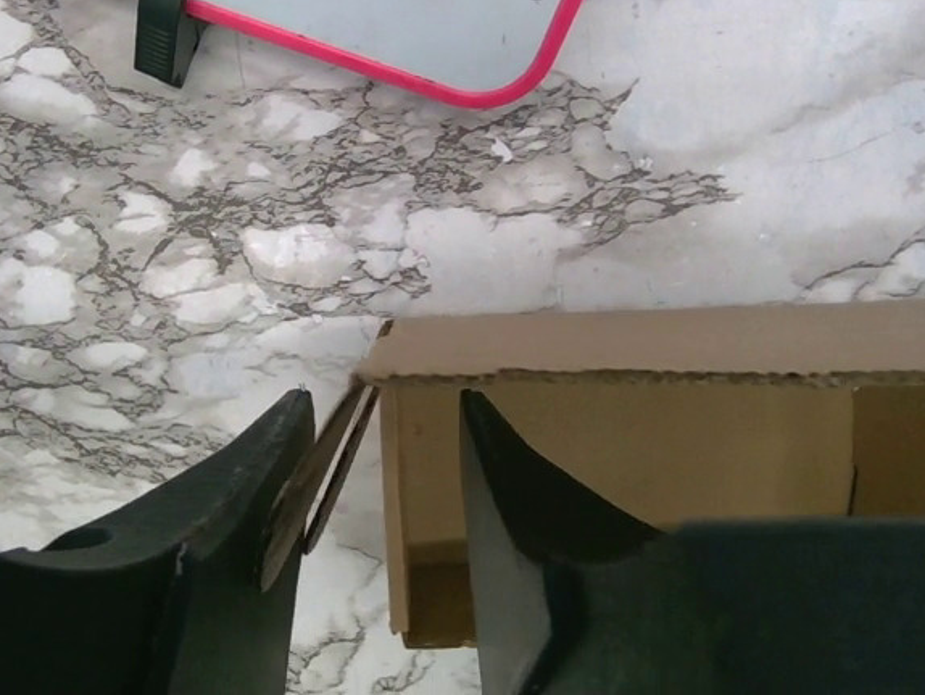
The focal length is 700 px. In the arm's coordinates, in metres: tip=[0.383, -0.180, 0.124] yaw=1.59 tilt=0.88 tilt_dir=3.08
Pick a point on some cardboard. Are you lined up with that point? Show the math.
Cardboard: at (756, 412)
Where the gripper would land, going straight down: (368, 370)
Error right in the image ~ 0.149 m
Error up in the image ~ -0.017 m
Image right, in the arm's axes = (cos(yaw), sin(yaw)) = (cos(1.59), sin(1.59)) = (-0.019, 1.000)
Image up, in the arm's axes = (-sin(yaw), cos(yaw)) = (-1.000, -0.019)
Move = error right * image right + error up * image up = 0.149 * (-0.019, 1.000) + (-0.017) * (-1.000, -0.019) = (0.014, 0.149) m
New position = tip + move = (0.383, -0.180) + (0.014, 0.149) = (0.397, -0.031) m
Length of the move = sqrt(0.014**2 + 0.149**2) = 0.150 m
Lined up (within 0.02 m)? 0.150 >= 0.02, so no
